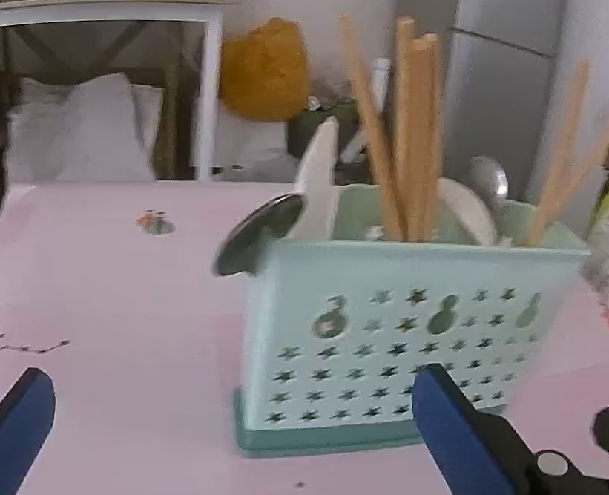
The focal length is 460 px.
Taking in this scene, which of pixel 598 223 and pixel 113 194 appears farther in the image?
pixel 598 223

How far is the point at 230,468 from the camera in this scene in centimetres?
23.2

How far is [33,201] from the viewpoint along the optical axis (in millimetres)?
467

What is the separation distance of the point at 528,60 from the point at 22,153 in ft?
6.667

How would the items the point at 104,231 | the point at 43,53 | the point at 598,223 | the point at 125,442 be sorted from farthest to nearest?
1. the point at 43,53
2. the point at 598,223
3. the point at 104,231
4. the point at 125,442

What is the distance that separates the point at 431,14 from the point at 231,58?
0.905 metres

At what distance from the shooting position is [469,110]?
71.23 inches

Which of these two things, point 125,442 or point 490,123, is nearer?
point 125,442

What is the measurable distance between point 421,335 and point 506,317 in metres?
0.052

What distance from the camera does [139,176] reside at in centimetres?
151.1

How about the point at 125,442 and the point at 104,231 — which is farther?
the point at 104,231

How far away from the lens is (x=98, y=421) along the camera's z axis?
0.239m

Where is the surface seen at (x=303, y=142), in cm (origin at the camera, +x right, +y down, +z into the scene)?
(0.3, -44.7, 192.3)

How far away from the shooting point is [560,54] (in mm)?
1789

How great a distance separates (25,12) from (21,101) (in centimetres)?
65.8

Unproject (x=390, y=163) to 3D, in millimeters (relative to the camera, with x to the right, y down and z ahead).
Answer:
(34, -33, 177)

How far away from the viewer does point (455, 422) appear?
0.090 meters

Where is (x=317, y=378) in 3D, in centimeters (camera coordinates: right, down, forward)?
(0.7, 6.5, 22.3)

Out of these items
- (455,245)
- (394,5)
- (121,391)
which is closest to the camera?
(455,245)

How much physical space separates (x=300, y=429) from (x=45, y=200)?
0.409 metres

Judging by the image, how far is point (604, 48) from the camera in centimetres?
153.0

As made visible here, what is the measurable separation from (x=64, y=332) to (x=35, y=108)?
1193mm

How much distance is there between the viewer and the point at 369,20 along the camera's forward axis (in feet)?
6.868
